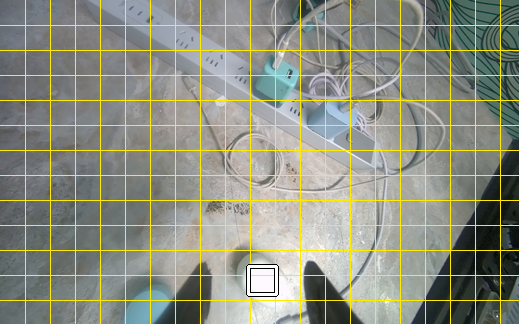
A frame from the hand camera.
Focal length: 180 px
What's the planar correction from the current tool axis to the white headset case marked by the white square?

right: 7mm and down: 101mm

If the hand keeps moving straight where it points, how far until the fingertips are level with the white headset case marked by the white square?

58mm

